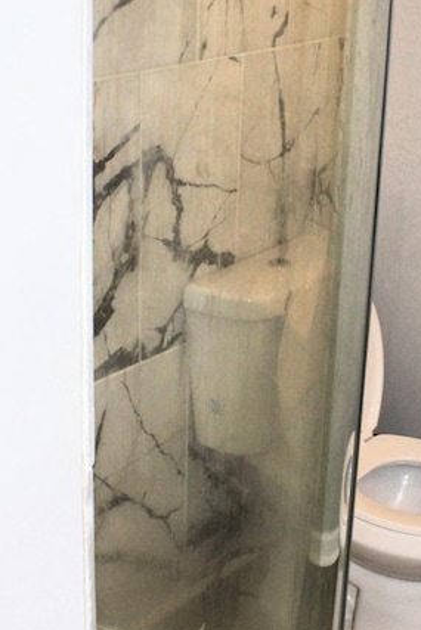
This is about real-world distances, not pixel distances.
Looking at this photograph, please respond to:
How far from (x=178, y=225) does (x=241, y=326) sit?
15cm

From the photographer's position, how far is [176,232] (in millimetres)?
998

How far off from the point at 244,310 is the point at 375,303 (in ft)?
5.69

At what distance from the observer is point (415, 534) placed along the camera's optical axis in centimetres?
226

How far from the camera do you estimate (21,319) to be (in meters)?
0.69

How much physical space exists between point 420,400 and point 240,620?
1.62 meters

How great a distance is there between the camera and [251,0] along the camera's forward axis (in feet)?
3.18

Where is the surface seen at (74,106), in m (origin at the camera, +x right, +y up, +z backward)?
(-0.08, 0.12, -0.66)

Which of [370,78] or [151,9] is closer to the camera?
[151,9]

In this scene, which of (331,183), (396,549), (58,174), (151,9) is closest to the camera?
(58,174)

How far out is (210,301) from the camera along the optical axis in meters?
1.05

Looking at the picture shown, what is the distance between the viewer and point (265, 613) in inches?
50.4

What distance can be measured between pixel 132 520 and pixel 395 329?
1792 millimetres

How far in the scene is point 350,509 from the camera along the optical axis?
1447 mm

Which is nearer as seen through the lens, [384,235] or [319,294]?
[319,294]

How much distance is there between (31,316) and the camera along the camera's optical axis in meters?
0.69

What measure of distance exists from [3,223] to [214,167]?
1.25 feet

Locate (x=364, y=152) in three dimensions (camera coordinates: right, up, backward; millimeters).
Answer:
(165, 174, -1208)

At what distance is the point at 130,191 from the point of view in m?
0.95

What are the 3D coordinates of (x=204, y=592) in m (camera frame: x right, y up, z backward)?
(-0.01, -0.28, -1.20)

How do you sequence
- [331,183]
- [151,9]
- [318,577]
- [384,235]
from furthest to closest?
[384,235] → [318,577] → [331,183] → [151,9]

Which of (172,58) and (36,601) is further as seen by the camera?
(172,58)

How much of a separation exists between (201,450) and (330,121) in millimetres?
347
